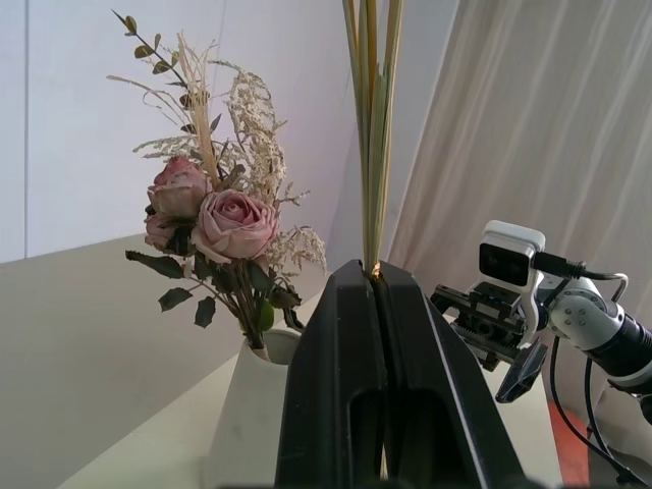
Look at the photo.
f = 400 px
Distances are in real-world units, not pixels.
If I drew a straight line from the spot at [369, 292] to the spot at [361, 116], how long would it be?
Around 3.5 centimeters.
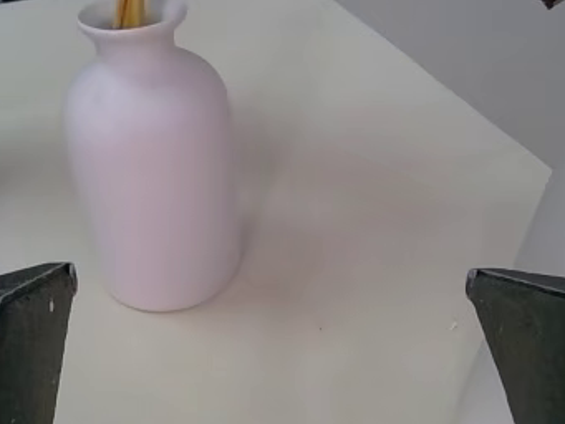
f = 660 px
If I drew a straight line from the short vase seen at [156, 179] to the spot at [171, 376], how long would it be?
Around 9.1 centimeters.
